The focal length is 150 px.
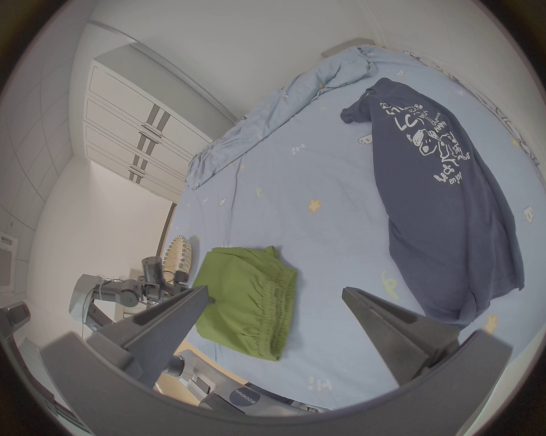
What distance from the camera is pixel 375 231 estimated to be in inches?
9.55

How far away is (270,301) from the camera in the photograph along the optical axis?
263mm

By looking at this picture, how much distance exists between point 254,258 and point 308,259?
0.13 meters

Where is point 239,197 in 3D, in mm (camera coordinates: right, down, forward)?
(-136, -80, 580)

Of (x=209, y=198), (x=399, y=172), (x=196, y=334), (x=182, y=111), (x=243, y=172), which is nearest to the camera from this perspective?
(x=399, y=172)

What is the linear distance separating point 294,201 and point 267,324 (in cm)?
30.1

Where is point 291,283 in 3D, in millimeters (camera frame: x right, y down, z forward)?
(40, 136, 289)

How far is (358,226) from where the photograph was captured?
26.7 centimetres

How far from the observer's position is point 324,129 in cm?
43.5

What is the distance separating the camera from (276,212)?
1.387ft

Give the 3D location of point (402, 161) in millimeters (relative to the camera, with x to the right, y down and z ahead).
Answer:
(273, -120, 235)

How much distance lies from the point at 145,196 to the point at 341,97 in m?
4.18

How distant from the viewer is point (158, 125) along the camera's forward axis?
1.02 metres

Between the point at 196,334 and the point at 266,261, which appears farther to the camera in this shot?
the point at 196,334

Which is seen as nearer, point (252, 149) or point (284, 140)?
point (284, 140)

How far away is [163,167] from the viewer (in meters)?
1.53

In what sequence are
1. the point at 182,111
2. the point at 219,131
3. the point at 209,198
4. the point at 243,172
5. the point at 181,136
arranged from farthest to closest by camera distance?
the point at 219,131 > the point at 181,136 > the point at 182,111 > the point at 209,198 > the point at 243,172

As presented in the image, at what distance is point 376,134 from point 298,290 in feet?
1.32

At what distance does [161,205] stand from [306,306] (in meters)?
4.19

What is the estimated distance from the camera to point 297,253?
1.086ft

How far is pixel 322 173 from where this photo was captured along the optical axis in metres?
0.37

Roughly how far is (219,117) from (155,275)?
1665mm

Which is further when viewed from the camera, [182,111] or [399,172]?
[182,111]
